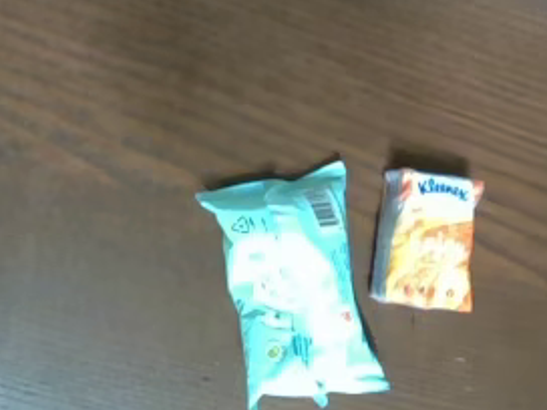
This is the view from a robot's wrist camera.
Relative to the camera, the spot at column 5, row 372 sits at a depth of 12.9 in.
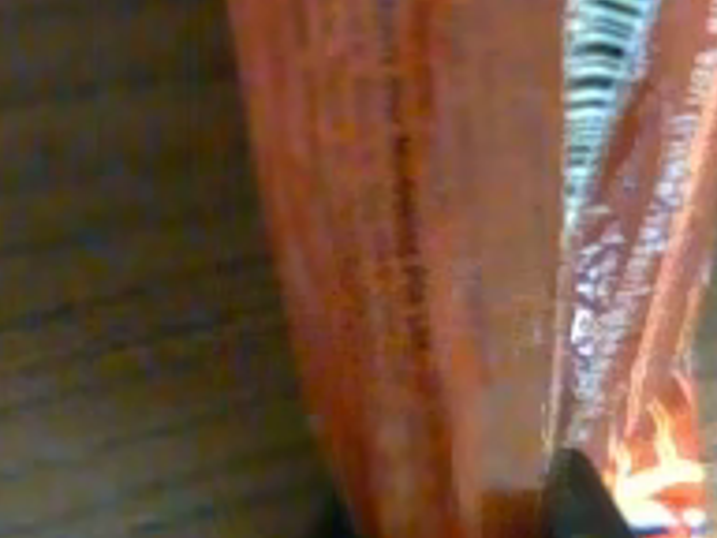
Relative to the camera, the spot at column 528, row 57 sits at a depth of 3.0 in.
